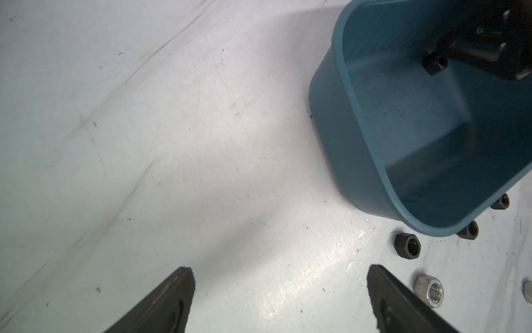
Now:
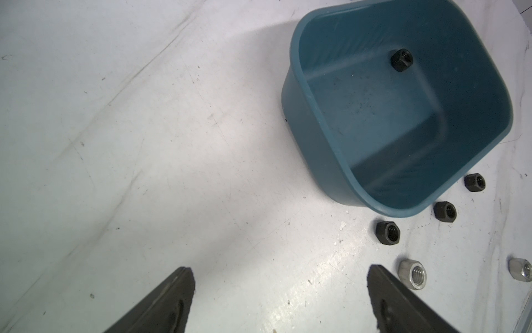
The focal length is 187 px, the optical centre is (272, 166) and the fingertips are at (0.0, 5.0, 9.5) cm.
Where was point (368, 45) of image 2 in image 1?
[402, 43]
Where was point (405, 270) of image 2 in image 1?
[422, 286]
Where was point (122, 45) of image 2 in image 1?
[142, 18]
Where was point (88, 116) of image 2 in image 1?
[102, 94]
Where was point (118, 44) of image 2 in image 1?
[137, 16]
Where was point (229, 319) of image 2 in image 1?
[240, 324]
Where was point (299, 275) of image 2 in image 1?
[314, 283]
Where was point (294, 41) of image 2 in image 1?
[338, 30]
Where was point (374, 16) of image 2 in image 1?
[418, 11]
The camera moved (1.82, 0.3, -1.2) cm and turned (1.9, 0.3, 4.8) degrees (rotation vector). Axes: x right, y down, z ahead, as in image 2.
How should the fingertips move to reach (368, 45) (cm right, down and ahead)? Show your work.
Match in image 1: (402, 43)
Lens distortion: small, but non-square pixels can throw off triangulation
Depth ≈ 21.9 cm
Right of the camera ≈ 11.2 cm
Down from the camera ≈ -13.3 cm
From the fingertips = (right, down, depth) − fingertips = (11.2, -13.3, 21.9) − (0.0, 5.0, 9.5) = (11.2, -18.3, 12.4) cm
Between the fingers? no
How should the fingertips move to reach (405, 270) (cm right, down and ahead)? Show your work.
Match in image 1: (422, 286)
Lens distortion: small
Corrected for the turn = (422, 286) rotated by (-1.9, -0.3, -4.8) degrees = (433, 281)
Disparity in x = 433 − 405 = 28 px
Pixels from centre = 433 − 272 = 161 px
Depth = (focal length × move right − pixels from centre × move ahead) ÷ disparity = (187 × 1.82 − 161 × (-1.2)) ÷ 28 = (340.34 − (-193.2)) ÷ 28 = 533.54 ÷ 28 = 19.1 cm
Right of the camera ≈ 13.7 cm
Down from the camera ≈ 10.0 cm
From the fingertips = (right, down, depth) − fingertips = (13.7, 10.0, 19.1) − (0.0, 5.0, 9.5) = (13.7, 5.0, 9.6) cm
Between the fingers? no
